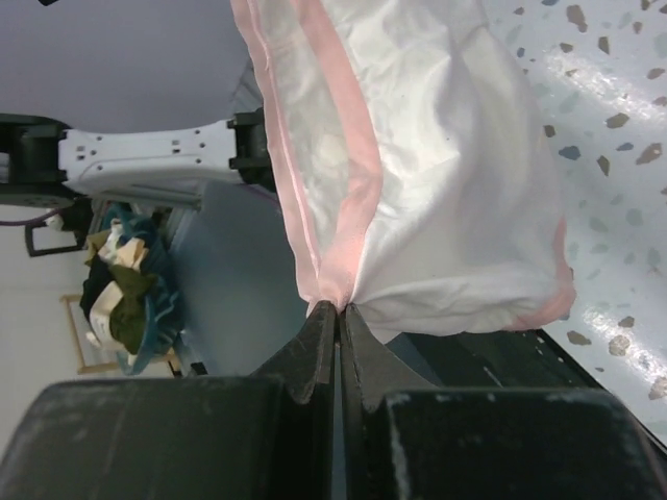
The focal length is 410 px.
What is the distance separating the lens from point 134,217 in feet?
2.893

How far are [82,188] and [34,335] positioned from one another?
8.137 ft

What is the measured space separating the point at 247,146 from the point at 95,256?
0.563 meters

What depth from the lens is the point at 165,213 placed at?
937mm

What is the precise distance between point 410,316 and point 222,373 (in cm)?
67.1

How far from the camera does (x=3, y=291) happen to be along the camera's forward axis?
2.359m

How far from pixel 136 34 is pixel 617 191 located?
65.5cm

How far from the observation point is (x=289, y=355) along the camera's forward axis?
0.091 m

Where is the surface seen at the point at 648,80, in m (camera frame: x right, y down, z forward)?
(0.252, -0.144, 0.332)

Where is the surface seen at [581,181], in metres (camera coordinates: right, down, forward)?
(0.214, -0.067, 0.364)

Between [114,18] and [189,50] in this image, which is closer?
[114,18]

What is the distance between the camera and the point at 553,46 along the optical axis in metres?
0.382

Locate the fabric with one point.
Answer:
(417,168)

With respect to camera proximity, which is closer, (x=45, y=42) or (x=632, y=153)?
(x=632, y=153)

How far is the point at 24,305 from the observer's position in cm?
238.9

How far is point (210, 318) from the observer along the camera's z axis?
78.9 centimetres

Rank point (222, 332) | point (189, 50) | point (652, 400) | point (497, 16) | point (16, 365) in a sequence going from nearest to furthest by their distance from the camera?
1. point (652, 400)
2. point (497, 16)
3. point (189, 50)
4. point (222, 332)
5. point (16, 365)

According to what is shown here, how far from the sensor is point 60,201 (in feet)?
1.518
